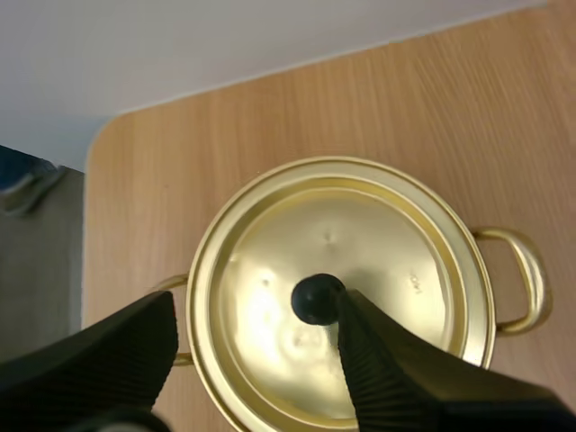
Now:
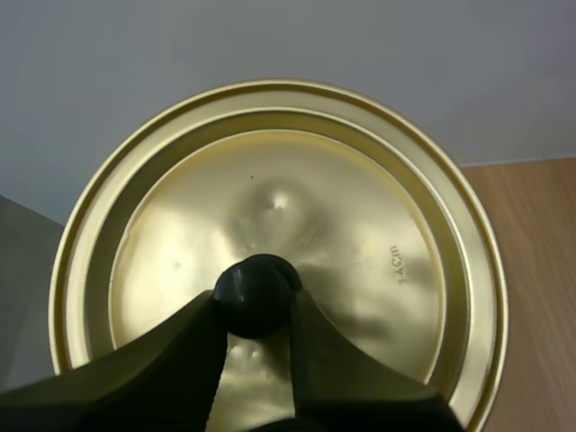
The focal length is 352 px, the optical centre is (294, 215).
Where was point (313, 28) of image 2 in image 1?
out of view
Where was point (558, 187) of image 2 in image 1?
out of view
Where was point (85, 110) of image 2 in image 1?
out of view
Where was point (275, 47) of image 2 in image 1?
out of view
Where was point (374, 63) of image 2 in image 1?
out of view
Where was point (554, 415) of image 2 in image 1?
out of view
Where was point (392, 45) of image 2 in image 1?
out of view
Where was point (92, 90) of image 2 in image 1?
out of view
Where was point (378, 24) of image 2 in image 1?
out of view
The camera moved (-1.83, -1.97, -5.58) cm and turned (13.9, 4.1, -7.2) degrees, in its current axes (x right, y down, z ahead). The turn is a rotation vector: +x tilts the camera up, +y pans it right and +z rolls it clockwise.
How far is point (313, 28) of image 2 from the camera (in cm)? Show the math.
In image 1: out of view, so can't triangulate
Estimated depth ≈ 21.6 cm
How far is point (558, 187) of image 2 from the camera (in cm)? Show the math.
In image 1: out of view, so can't triangulate
Estimated depth ≈ 34.4 cm
